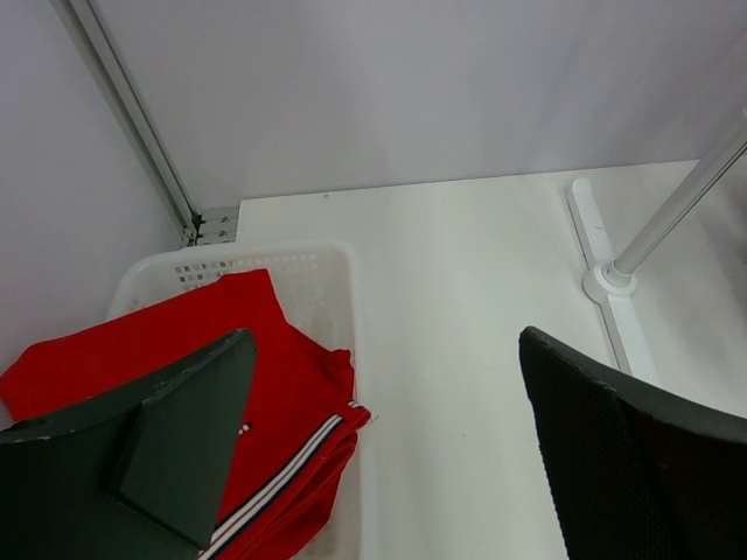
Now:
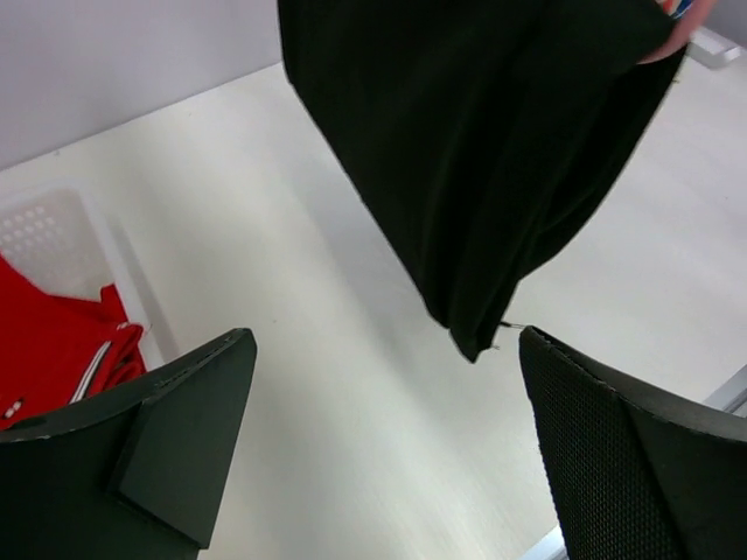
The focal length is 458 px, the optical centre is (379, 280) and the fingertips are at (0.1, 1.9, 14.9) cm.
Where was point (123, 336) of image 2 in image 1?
[353, 416]
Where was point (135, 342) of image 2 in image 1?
[360, 426]
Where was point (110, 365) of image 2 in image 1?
[336, 441]
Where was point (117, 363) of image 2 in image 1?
[340, 440]
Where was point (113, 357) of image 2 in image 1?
[342, 435]
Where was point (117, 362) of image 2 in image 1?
[341, 439]
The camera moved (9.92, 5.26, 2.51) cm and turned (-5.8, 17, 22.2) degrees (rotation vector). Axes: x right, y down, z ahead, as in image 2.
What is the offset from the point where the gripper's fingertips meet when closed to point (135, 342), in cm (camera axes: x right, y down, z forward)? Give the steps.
Match in image 1: (360, 426)
Lens distortion: small
Without the rotation = (360, 426) rotated by (5.8, -17, -22.2) degrees = (274, 404)
Parallax in x = 274 − 135 = 139 px
Pixels from centre = 274 − 379 = -105 px
Depth = (focal length × move right − pixels from centre × move ahead) / parallax = (458 × 9.92 − (-105) × 2.51) / 139 = (4543.36 − (-263.55)) / 139 = 4806.91 / 139 = 34.6 cm
Right of the camera ≈ -18.7 cm
Down from the camera ≈ 4.7 cm
Offset = (right, down, depth) − fingertips = (-18.7, 4.7, 34.6) − (0.1, 1.9, 14.9) = (-18.8, 2.8, 19.7) cm
If I closed now, would that point be between the fingertips? no
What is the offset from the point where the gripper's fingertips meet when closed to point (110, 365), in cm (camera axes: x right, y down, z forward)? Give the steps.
Match in image 1: (336, 441)
Lens distortion: small
Without the rotation = (336, 441) rotated by (5.8, -17, -22.2) degrees = (257, 429)
Parallax in x = 257 − 110 = 147 px
Pixels from centre = 257 − 379 = -122 px
Depth = (focal length × move right − pixels from centre × move ahead) / parallax = (458 × 9.92 − (-122) × 2.51) / 147 = (4543.36 − (-306.22)) / 147 = 4849.58 / 147 = 33.0 cm
Right of the camera ≈ -19.7 cm
Down from the camera ≈ 6.2 cm
Offset = (right, down, depth) − fingertips = (-19.7, 6.2, 33.0) − (0.1, 1.9, 14.9) = (-19.8, 4.3, 18.1) cm
If I closed now, would that point be between the fingertips? no
